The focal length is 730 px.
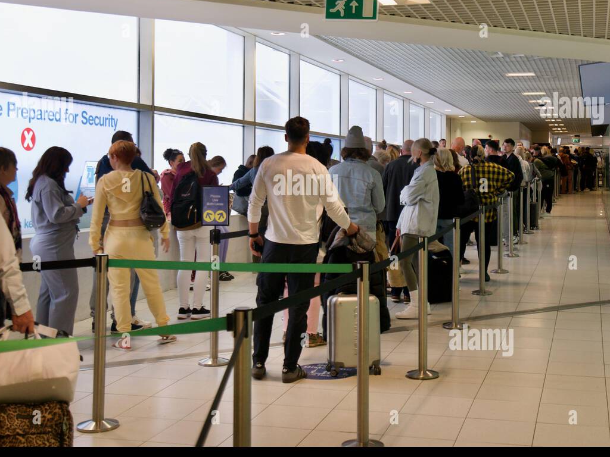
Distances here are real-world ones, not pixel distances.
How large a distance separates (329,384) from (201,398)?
0.85 meters

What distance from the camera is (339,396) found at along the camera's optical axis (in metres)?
4.56

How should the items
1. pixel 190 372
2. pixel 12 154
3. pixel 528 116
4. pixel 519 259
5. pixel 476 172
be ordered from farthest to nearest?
pixel 528 116 > pixel 519 259 > pixel 476 172 > pixel 190 372 > pixel 12 154

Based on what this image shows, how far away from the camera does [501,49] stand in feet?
27.9

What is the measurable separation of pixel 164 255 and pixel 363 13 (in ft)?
12.9

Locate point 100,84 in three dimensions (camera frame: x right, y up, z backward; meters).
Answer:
(-2.36, 1.67, -8.40)

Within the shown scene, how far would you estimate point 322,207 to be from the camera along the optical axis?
4.94 meters

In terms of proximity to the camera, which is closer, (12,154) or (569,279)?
(12,154)

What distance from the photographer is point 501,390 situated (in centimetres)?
462

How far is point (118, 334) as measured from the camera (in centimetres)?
298

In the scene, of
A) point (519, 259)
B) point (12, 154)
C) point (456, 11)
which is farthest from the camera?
point (519, 259)

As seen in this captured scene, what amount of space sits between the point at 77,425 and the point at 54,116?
179 inches

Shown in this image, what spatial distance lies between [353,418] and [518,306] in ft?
12.3

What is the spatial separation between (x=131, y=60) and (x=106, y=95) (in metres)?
0.77

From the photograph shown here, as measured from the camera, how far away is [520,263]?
33.9 feet

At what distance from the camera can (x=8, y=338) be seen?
2.98 metres

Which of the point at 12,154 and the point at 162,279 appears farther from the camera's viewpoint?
the point at 162,279

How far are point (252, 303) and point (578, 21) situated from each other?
14.3 feet

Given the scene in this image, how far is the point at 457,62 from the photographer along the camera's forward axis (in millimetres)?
13555

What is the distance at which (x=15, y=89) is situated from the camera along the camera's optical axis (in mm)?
7004

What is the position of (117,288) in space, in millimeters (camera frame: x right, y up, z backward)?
(-1494, -482, -5828)

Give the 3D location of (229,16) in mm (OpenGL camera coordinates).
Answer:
(-756, 2114, -7221)

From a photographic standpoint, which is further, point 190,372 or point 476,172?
point 476,172
